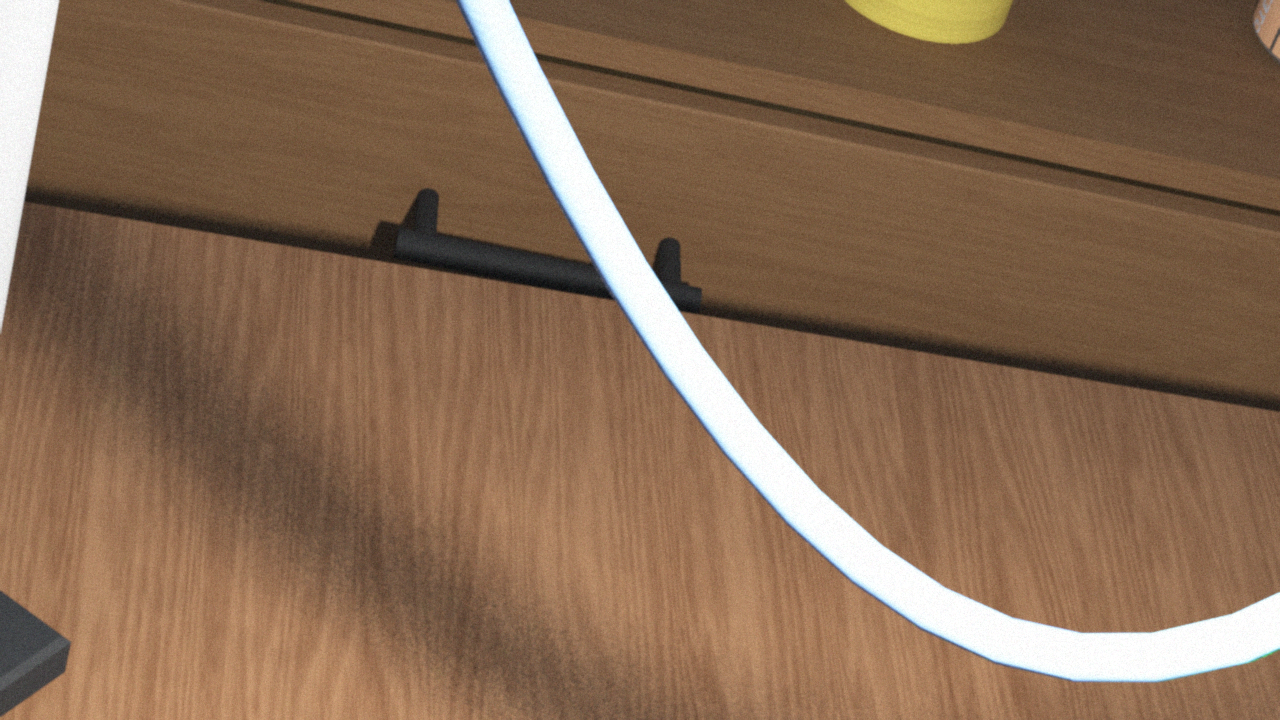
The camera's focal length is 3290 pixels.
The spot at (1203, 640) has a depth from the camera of 593 millimetres.
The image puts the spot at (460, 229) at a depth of 1171 millimetres.
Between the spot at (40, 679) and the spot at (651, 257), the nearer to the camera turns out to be the spot at (40, 679).
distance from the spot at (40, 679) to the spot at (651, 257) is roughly 395 millimetres
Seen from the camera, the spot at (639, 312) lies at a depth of 636 millimetres.
